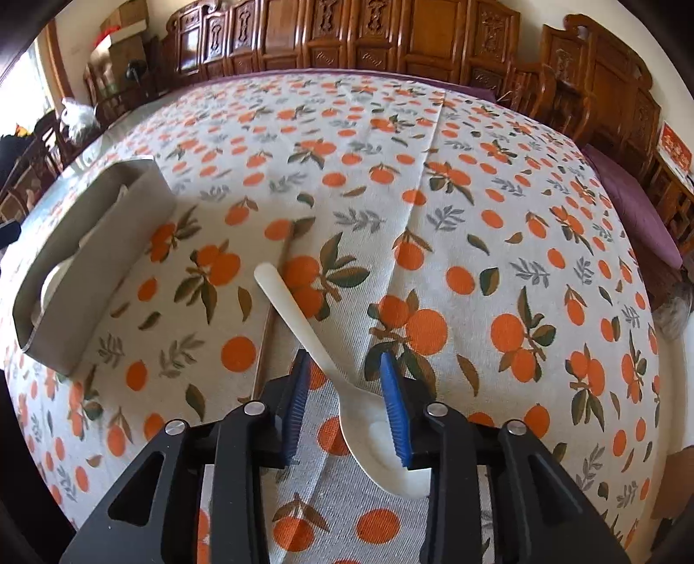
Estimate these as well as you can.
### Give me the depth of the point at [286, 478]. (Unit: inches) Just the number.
4.2

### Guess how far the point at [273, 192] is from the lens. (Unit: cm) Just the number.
21.2

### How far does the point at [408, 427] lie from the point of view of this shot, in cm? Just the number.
7.3

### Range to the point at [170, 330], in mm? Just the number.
148

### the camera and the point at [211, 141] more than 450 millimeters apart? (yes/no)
no

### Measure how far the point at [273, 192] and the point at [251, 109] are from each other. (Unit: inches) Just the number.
10.4

